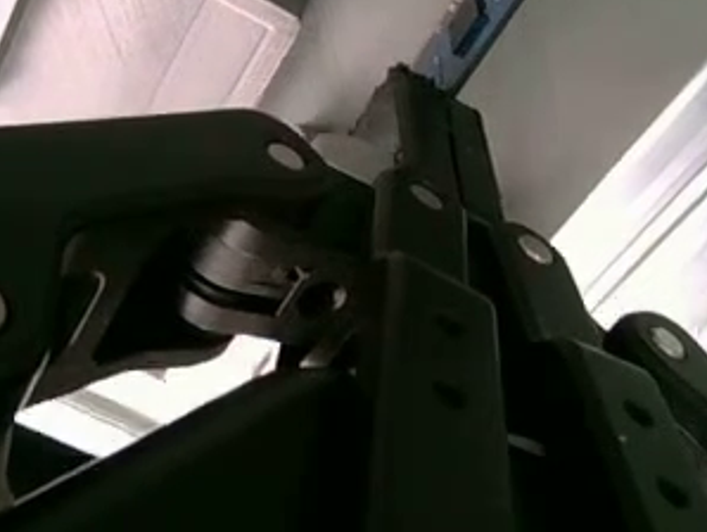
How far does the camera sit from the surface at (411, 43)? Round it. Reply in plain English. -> The distance between the lens and the surface at (411, 43) is 0.18 meters.
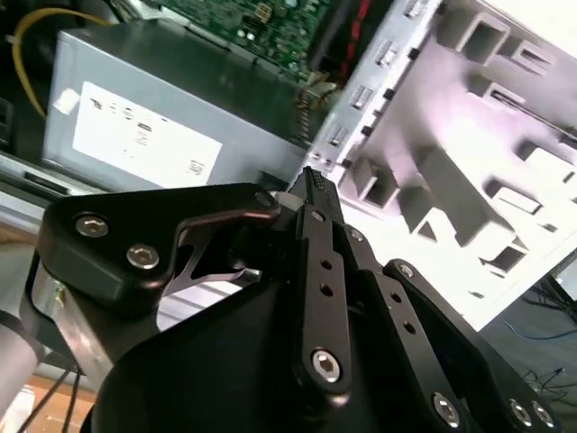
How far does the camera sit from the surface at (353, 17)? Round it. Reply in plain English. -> The distance between the lens and the surface at (353, 17) is 0.16 meters.
